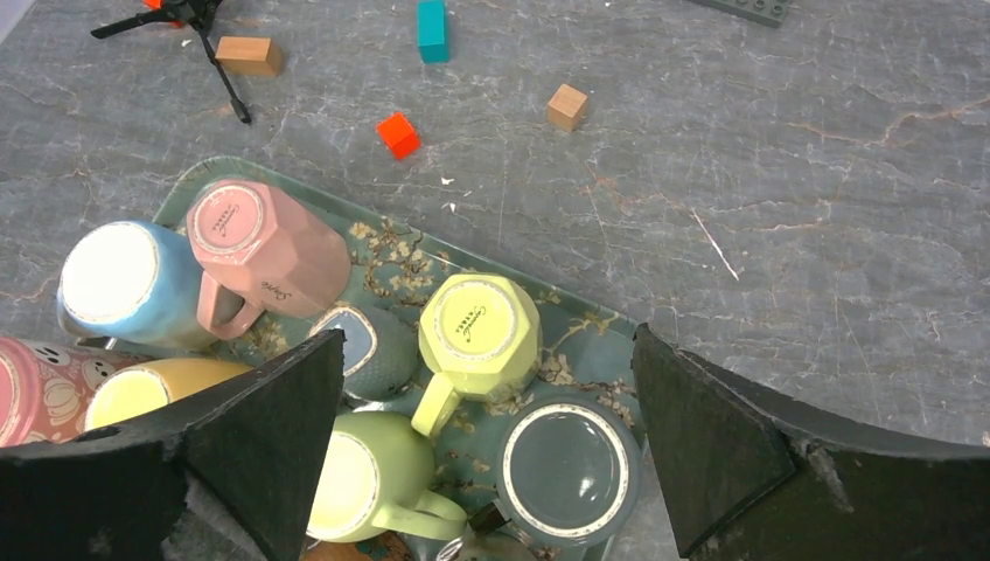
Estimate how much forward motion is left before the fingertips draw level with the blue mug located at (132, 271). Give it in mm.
Along the gripper's pointing direction, the blue mug located at (132, 271) lies ahead of the fingertips by 138 millimetres.

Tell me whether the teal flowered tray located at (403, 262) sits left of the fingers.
yes

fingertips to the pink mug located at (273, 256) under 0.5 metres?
yes

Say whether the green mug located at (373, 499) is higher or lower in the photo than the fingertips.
The green mug located at (373, 499) is lower in the photo.

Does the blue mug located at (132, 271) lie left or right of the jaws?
For alignment with the blue mug located at (132, 271), the direction of travel is left.

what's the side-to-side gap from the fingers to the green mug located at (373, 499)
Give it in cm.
The left/right gap between the gripper fingers and the green mug located at (373, 499) measures 6.4 centimetres left.

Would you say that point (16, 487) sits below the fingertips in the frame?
Yes.

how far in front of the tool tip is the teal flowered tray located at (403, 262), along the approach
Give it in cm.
Depth-wise, along the approach, the teal flowered tray located at (403, 262) lies in front of the fingers by 19.8 centimetres.

